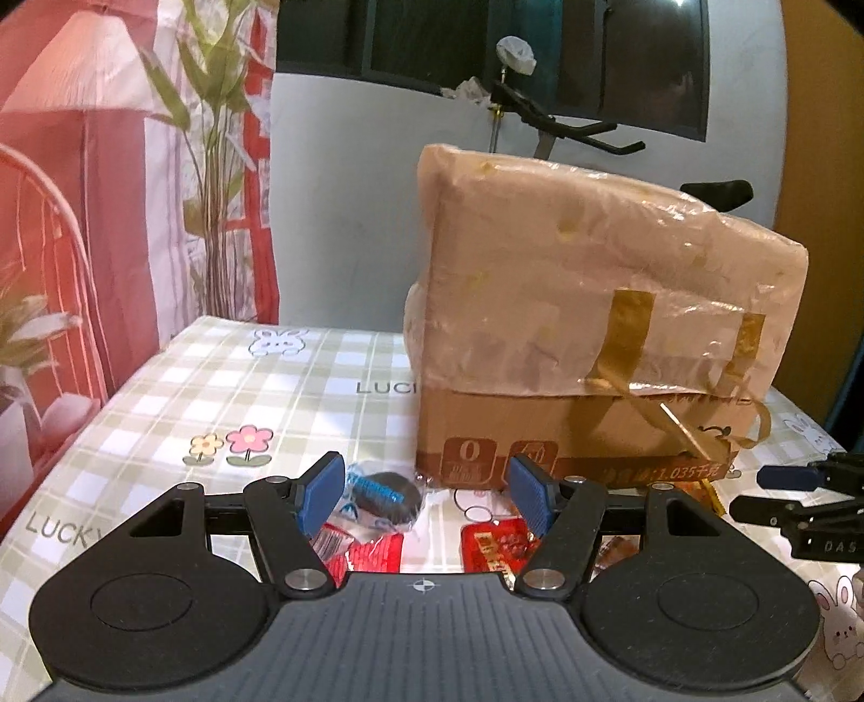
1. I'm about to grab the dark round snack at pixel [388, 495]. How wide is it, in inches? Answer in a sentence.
The breadth of the dark round snack at pixel [388, 495] is about 1.7 in.
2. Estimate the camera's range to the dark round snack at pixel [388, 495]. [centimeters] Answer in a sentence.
The dark round snack at pixel [388, 495] is at a depth of 23.1 cm.
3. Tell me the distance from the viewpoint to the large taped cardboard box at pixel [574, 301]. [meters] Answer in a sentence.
From the viewpoint of this photo, the large taped cardboard box at pixel [574, 301] is 0.210 m away.
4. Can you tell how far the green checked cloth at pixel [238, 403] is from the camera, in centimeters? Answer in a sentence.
From where the picture was taken, the green checked cloth at pixel [238, 403] is about 35.7 cm away.
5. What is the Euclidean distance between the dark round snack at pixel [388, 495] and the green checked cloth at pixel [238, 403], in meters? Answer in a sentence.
Measured point to point, the dark round snack at pixel [388, 495] and the green checked cloth at pixel [238, 403] are 0.205 m apart.
